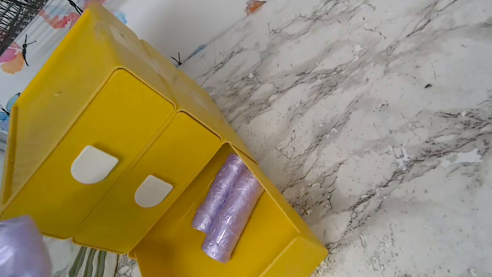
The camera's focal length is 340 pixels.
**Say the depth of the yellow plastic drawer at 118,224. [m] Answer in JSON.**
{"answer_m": 0.384}

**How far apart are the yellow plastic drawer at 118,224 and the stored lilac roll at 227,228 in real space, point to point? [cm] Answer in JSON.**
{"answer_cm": 12.6}

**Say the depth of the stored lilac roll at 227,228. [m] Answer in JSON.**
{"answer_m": 0.395}

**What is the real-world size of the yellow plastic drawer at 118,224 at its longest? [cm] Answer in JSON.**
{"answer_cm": 18.2}

